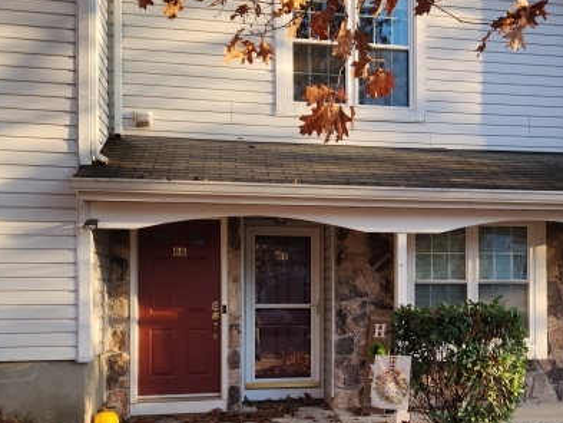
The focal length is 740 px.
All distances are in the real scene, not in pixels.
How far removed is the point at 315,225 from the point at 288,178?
201 centimetres

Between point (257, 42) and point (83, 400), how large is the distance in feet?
16.0

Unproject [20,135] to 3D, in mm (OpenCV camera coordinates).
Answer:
(-2598, -743, 8057)

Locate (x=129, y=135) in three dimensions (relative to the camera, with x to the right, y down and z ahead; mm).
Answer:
(-1796, -894, 9427)

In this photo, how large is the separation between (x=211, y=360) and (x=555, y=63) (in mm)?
5961

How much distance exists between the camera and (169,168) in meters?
8.06

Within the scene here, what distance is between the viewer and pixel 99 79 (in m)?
8.67

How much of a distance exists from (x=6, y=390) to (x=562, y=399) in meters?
6.54

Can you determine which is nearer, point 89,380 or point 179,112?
point 89,380

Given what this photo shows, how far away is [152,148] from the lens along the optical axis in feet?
29.2

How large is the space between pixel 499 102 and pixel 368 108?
177 centimetres

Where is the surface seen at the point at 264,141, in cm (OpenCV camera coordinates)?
(-19, -86, 952)

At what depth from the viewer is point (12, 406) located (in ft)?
25.2

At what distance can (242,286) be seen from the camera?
31.3 ft

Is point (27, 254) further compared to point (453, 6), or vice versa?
point (453, 6)

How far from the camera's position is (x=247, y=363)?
956 cm

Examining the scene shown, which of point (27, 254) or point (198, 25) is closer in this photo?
point (27, 254)

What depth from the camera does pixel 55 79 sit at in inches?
320

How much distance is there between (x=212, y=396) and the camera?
30.3ft

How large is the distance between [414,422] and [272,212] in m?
2.87

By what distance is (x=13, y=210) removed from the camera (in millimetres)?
7939
